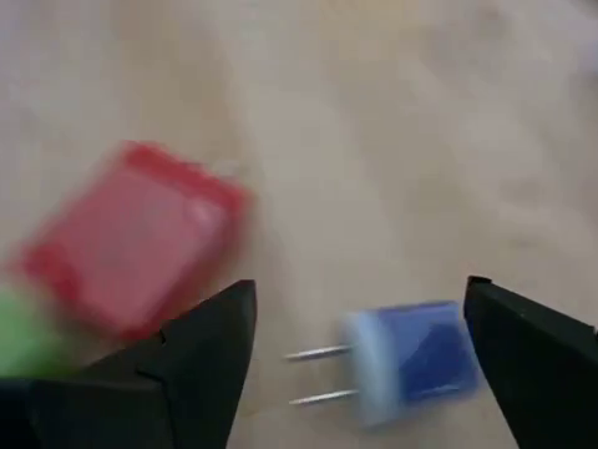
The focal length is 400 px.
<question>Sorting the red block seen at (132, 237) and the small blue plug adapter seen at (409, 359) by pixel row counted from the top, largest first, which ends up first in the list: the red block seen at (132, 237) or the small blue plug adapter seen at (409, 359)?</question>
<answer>The small blue plug adapter.</answer>
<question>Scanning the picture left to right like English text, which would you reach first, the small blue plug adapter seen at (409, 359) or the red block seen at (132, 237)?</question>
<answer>The red block.</answer>
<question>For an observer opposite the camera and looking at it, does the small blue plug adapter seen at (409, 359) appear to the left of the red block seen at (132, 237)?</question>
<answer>Yes.</answer>
